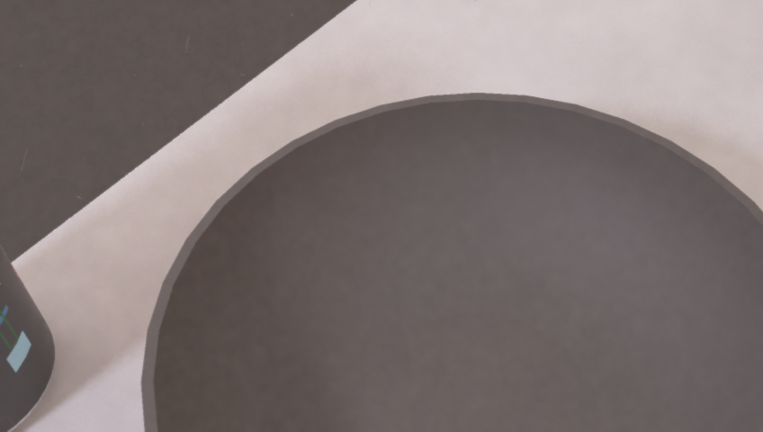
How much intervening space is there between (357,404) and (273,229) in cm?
5.6

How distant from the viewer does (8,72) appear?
1.46 m

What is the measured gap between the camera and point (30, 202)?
1.29m

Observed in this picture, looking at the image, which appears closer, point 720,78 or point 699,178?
point 699,178

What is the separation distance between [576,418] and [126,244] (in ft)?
0.51

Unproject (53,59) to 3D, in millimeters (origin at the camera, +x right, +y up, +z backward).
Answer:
(-503, 240, -1473)

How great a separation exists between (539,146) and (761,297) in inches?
3.02

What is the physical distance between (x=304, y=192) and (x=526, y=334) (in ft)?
0.26

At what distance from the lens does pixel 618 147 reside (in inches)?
10.97

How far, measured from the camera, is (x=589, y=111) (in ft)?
0.92

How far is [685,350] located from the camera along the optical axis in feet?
0.87

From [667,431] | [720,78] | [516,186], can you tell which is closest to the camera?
[667,431]

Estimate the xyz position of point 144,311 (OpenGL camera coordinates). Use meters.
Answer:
(-0.074, -0.030, -0.299)

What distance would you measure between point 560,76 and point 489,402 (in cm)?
13.9

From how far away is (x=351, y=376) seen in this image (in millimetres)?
276

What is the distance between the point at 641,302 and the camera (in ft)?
0.91

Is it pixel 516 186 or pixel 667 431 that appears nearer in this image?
pixel 667 431

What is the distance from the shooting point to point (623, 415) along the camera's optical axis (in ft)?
0.87

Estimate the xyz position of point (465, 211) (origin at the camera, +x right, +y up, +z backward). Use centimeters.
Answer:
(2.6, 0.2, -29.7)

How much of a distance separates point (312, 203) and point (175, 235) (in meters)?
0.06

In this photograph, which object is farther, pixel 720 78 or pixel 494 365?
pixel 720 78

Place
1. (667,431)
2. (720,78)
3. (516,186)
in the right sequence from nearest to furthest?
(667,431) < (516,186) < (720,78)

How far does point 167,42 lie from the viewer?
1.49 meters
